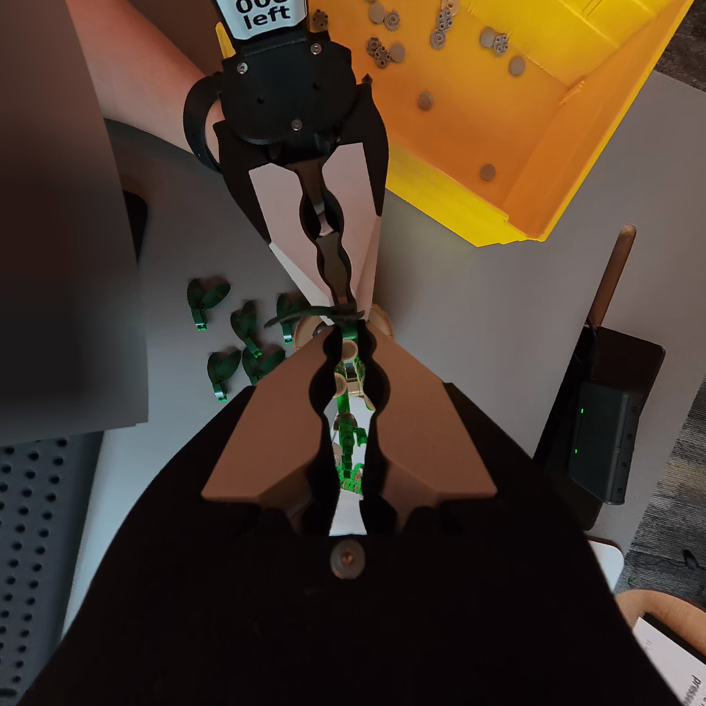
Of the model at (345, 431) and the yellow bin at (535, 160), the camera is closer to the model.
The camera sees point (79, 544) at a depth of 344 mm.
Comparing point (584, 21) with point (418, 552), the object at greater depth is point (584, 21).
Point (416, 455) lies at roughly 72 mm from the camera.
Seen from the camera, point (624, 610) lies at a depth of 251 mm.
